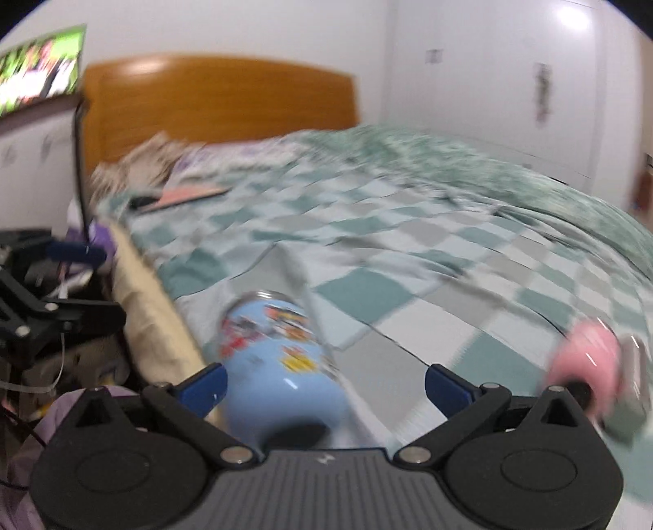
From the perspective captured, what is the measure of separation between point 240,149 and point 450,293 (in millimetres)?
1071

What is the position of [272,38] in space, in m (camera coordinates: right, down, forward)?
(-0.329, -1.568, 1.331)

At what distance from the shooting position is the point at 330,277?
43.5 centimetres

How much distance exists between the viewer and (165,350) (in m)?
0.29

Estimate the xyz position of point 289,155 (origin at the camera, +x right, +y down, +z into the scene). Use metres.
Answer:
(-0.162, -0.602, 1.203)

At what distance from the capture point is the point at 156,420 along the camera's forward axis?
0.244 ft

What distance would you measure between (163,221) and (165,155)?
23.69 inches

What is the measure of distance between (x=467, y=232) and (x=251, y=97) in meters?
1.39

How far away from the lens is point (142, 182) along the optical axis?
2.983 ft

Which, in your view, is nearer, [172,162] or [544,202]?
[544,202]

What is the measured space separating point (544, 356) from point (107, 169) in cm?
134.7

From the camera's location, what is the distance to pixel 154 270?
42.6cm

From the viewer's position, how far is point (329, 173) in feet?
3.30

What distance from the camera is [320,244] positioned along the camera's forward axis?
1.701ft

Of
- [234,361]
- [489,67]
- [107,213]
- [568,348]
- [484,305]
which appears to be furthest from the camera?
[489,67]

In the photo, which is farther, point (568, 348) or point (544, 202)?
point (544, 202)

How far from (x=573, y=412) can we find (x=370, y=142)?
4.574 ft

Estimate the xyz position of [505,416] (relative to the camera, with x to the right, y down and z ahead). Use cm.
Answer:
(5.6, 3.8, 7.7)

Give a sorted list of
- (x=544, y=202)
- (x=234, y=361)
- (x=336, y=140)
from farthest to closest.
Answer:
(x=336, y=140), (x=544, y=202), (x=234, y=361)

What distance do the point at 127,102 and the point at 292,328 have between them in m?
1.46

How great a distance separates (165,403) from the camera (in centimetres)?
7.5

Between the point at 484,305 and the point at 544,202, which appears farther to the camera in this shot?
the point at 544,202

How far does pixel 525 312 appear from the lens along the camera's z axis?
37.7 centimetres
